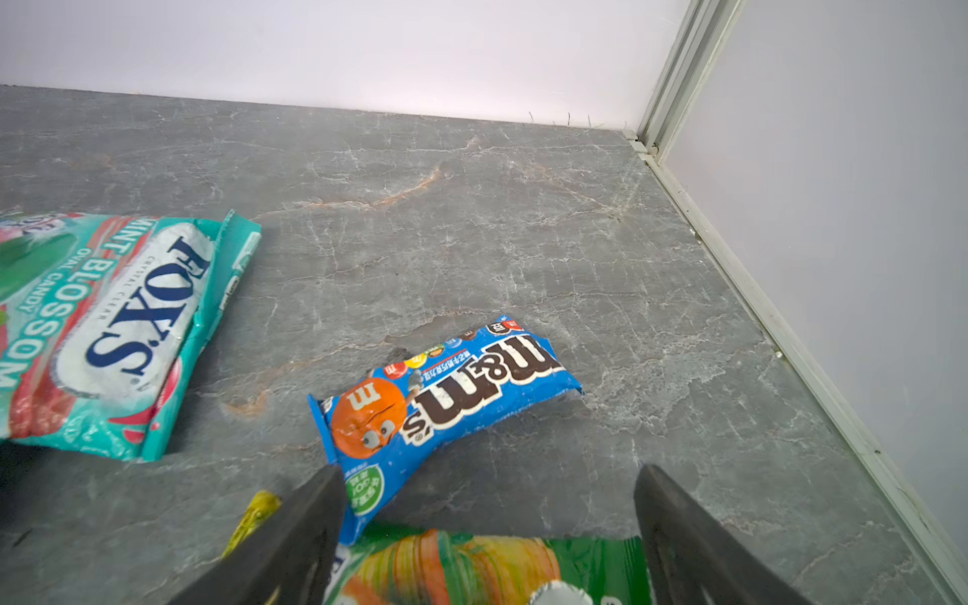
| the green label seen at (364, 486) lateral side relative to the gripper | left |
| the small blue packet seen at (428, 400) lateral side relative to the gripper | left |
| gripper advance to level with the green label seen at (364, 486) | 2.0 centimeters |
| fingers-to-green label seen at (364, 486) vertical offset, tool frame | 2.9 centimeters down |
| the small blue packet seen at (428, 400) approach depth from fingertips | 5.0 centimeters |
